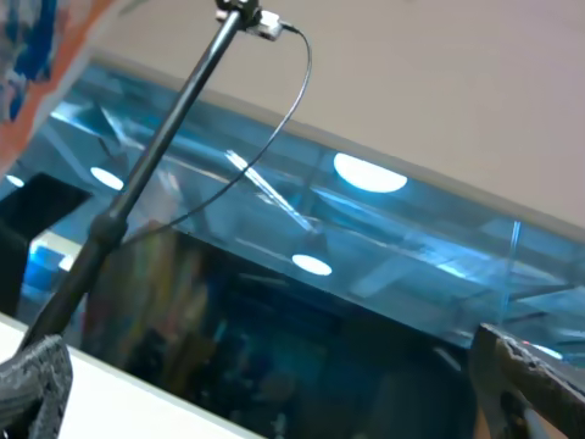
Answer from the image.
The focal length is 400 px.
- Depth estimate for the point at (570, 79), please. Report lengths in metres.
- 1.20 metres
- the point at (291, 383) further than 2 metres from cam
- no
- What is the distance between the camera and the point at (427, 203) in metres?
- 1.33 metres
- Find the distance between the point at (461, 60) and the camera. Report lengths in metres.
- 1.21 metres
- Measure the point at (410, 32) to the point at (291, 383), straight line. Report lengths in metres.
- 1.10 metres
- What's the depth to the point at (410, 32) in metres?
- 1.22 metres
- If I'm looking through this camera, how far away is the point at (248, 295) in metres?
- 1.20 metres
